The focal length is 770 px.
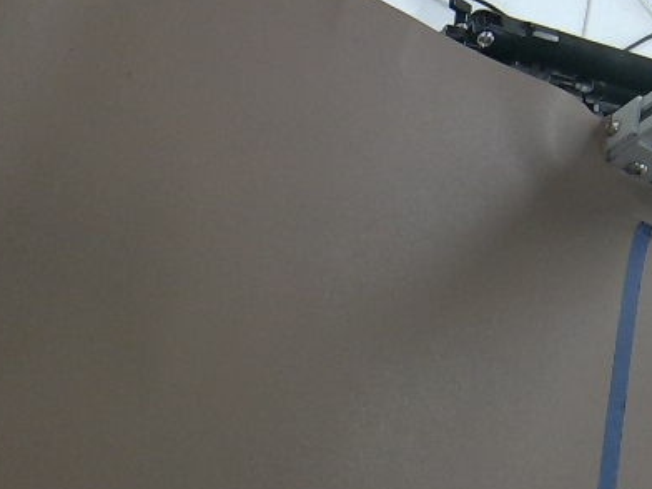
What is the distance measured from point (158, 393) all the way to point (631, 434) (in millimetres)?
232

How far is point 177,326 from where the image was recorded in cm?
31.1

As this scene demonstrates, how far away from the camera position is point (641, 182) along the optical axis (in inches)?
17.59

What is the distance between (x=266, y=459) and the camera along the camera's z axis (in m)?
0.304

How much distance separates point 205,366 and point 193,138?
10.5 centimetres

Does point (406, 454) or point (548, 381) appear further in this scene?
point (548, 381)

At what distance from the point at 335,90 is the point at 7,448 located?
0.228m

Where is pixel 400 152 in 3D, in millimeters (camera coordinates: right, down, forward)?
(36, -46, 393)

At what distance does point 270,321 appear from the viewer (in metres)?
0.329

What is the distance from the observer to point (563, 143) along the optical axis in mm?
439

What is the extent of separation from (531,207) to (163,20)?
207 millimetres

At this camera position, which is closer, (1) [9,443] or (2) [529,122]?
(1) [9,443]

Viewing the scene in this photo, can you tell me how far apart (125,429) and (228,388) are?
0.045 meters

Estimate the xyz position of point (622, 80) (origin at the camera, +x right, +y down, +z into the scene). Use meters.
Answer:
(0.203, -0.111, 0.557)

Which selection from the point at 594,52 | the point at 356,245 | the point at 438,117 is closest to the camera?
the point at 356,245

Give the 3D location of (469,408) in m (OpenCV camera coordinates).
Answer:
(0.065, 0.074, 0.351)

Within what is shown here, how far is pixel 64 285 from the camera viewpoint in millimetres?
299

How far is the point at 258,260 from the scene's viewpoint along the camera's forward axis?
0.338 meters

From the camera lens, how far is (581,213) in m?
0.425

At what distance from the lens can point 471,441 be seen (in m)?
0.344

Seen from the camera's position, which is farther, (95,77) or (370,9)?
(370,9)

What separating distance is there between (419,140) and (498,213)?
0.054 m

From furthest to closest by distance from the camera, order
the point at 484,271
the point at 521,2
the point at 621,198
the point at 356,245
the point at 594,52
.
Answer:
the point at 521,2 → the point at 594,52 → the point at 621,198 → the point at 484,271 → the point at 356,245
